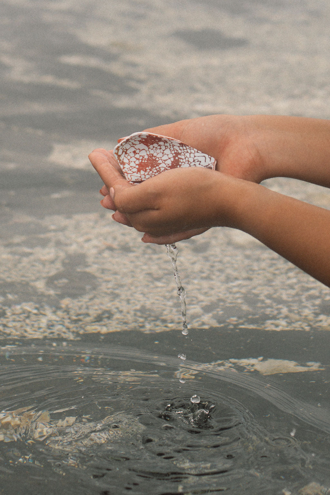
[request] Depth reading at the patterned seashell?
[reply] 79.3 centimeters
[request] How far is point x=329, y=323 from me, looking through this camera?
[reply] 92.1 centimeters
[request] What depth would a depth sensor at the camera report for point x=176, y=338?
[reply] 88.9 centimeters
[request] Distance, point x=200, y=379 to the patterned seashell at x=156, y=156?
[reply] 21.2 centimeters
[request] How much distance separates the camera from point x=283, y=138?
[reply] 81.9 centimeters
[request] Give me the range from the camera to point x=200, y=379.
[reply] 80.4 centimeters
[request] Give me the direct distance from point x=283, y=138 to point x=329, y=323.
[reply] 22.1 centimeters
